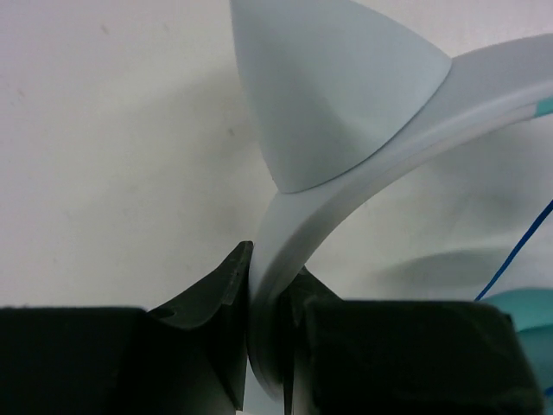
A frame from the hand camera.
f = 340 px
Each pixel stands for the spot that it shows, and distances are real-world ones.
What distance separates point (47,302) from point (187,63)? approximately 25.7 cm
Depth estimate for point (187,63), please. approximately 21.4 cm
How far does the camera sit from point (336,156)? approximately 7.3 cm
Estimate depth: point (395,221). approximately 22.0 cm
